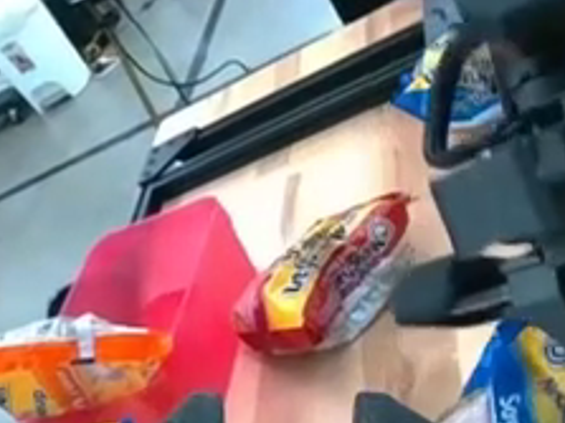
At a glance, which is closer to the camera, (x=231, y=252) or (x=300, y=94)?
(x=231, y=252)

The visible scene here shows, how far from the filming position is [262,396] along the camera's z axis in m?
0.507

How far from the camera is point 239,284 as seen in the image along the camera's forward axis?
1.873 ft

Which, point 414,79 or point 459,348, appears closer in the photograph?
point 459,348

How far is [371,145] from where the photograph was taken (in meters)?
0.662

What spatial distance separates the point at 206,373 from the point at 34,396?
0.353 ft

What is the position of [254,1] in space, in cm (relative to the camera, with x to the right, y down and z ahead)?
(-13.3, -92.0, 371.2)

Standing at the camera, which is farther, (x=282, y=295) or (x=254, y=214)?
(x=254, y=214)

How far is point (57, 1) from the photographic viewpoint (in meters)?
1.186

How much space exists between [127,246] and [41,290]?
7.984ft

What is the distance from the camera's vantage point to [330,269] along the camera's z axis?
1.630 feet

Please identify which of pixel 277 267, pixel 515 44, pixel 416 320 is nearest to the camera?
pixel 515 44

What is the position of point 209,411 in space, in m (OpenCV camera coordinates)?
(-0.009, 0.024, 0.096)

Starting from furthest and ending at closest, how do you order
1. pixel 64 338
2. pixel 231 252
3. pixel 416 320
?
pixel 231 252
pixel 64 338
pixel 416 320

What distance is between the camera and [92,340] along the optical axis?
45.0 cm

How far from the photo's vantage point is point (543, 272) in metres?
0.328

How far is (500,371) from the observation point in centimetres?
35.3

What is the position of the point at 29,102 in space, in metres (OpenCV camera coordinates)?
(-1.474, -0.628, 4.718)

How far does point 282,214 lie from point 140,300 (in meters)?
0.132

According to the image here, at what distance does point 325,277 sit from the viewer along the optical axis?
1.609 feet

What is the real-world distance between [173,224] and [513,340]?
1.030 ft

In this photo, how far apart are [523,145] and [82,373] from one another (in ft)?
0.928

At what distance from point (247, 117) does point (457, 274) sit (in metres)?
0.450
